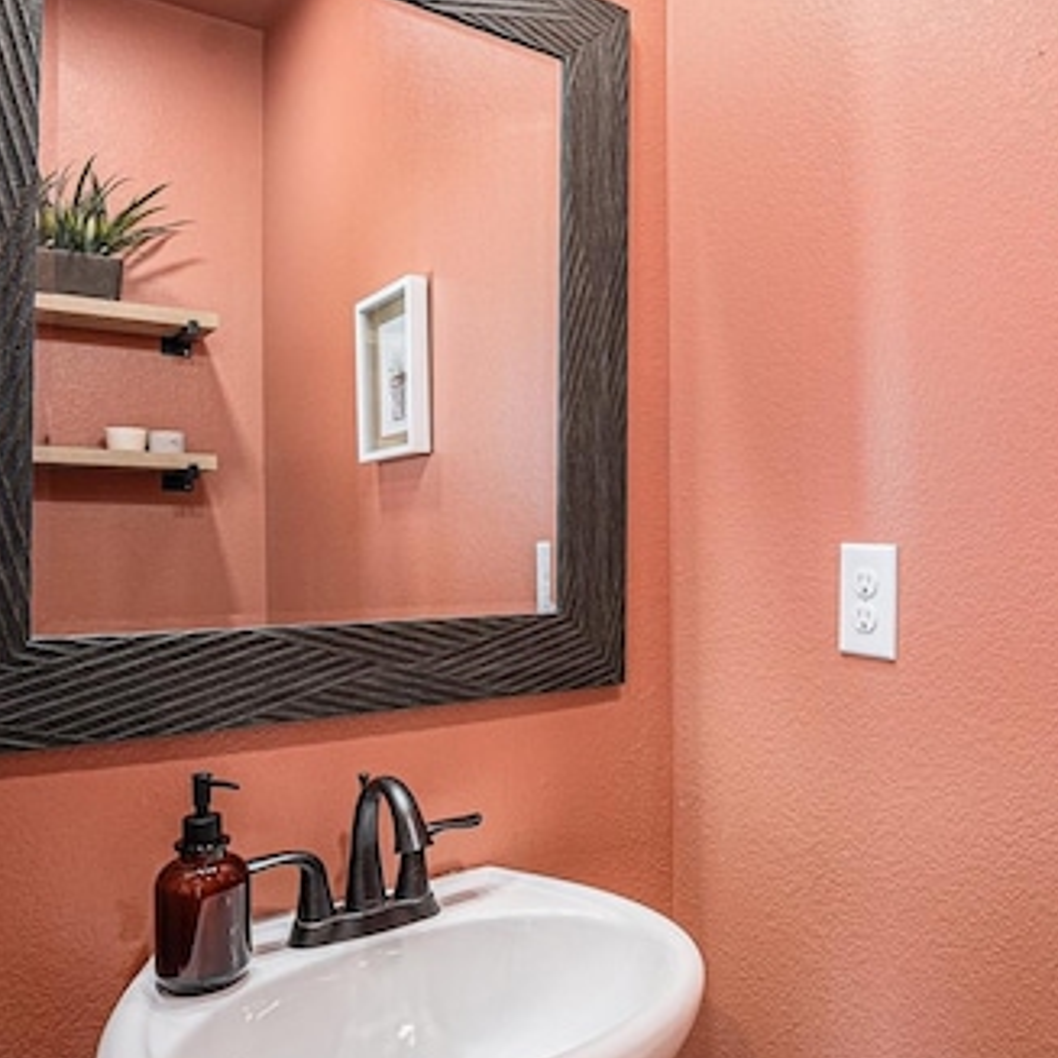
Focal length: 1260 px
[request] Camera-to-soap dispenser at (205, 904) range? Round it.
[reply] Measured from the camera, the soap dispenser at (205, 904) is 1.1 m away.
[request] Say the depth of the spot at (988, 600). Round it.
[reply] The spot at (988, 600) is at a depth of 1.2 m.
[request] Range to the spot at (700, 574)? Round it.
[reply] Along the camera's viewing axis, the spot at (700, 574) is 1.5 m out.
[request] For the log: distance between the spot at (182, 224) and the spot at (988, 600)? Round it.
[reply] The straight-line distance between the spot at (182, 224) and the spot at (988, 600) is 0.9 m.
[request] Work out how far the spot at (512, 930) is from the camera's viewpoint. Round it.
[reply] Measured from the camera, the spot at (512, 930) is 1.3 m away.
